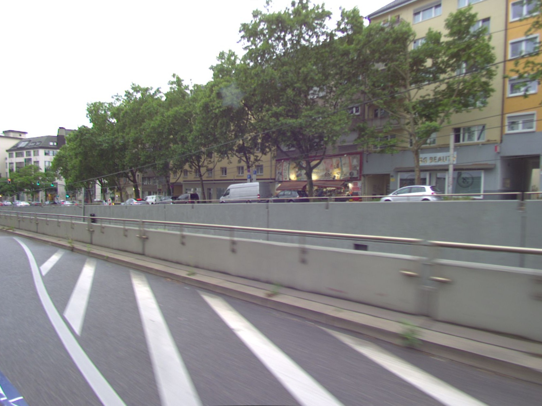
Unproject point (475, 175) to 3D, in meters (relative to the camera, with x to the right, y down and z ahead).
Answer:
(16.72, -2.17, 28.37)

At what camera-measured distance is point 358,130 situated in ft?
96.2

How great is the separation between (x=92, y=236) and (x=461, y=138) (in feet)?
110

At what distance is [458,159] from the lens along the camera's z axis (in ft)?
95.3

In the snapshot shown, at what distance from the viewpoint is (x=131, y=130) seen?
4762 cm

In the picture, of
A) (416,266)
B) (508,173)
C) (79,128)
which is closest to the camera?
(416,266)

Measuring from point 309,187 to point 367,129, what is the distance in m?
8.29

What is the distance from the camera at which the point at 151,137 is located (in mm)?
44549

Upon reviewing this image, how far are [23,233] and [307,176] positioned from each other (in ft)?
80.7

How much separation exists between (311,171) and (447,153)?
11957 mm

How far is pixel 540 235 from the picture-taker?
9.82m

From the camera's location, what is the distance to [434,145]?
30583 mm

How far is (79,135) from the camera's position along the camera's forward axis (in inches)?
2016

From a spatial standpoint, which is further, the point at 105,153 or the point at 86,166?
the point at 86,166

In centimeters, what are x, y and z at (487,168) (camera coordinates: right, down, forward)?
(1728, -266, 2778)

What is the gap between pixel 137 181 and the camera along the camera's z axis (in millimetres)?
74208

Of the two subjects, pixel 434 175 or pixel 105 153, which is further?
pixel 105 153

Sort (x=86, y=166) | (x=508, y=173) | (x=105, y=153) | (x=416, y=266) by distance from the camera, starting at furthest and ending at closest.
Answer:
1. (x=86, y=166)
2. (x=105, y=153)
3. (x=508, y=173)
4. (x=416, y=266)

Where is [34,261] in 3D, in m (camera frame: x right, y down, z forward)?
(-6.14, 1.48, 8.53)

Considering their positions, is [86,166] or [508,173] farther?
[86,166]

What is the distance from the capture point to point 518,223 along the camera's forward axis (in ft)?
33.2

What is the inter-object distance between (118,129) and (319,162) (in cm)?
3442

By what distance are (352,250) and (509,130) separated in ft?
69.2
